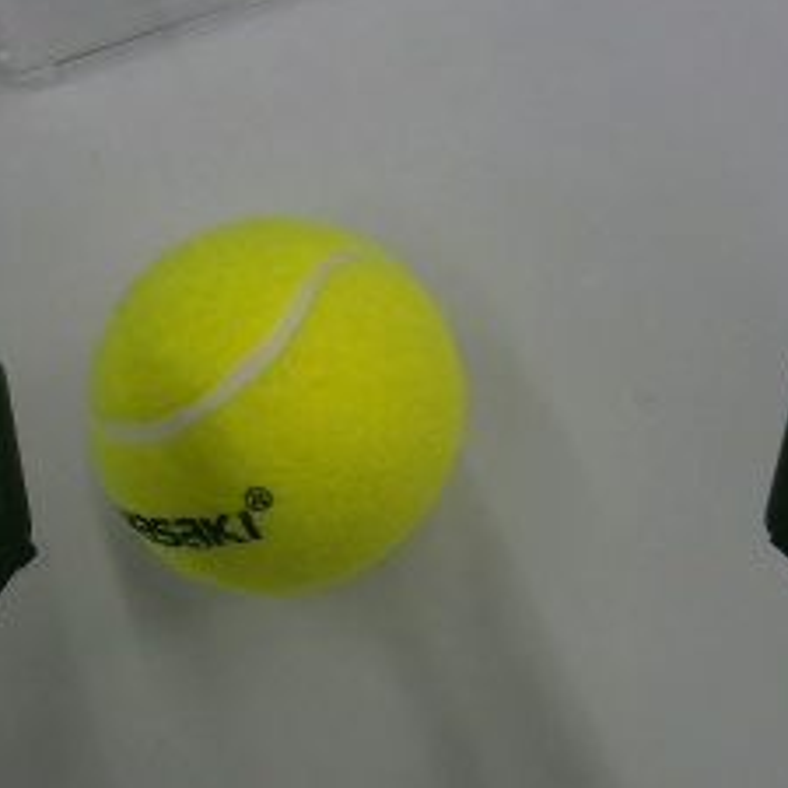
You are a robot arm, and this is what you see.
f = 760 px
What's the z-distance of the tennis ball from the camera? Report lengths in mm. Answer in a sentence.
Answer: The z-distance from the camera to the tennis ball is 109 millimetres.
How far should the jaws open to grab the tennis ball? Report lengths in mm. Answer in a sentence.
Answer: In reality, the tennis ball is 61 millimetres wide.
